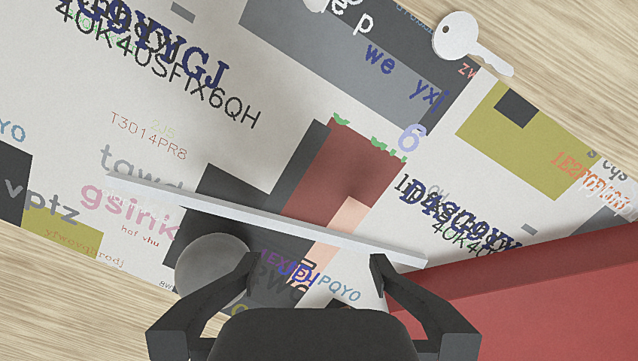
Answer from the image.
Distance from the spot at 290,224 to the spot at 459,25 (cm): 17 centimetres
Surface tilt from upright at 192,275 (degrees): 54 degrees
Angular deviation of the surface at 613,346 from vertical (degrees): 90 degrees
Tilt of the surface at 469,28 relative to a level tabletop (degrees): 0 degrees
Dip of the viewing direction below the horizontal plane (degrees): 67 degrees
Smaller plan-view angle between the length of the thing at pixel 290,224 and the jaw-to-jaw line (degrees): 16 degrees
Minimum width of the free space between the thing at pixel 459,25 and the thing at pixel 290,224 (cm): 14 centimetres
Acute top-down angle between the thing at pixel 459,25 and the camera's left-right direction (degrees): 20 degrees
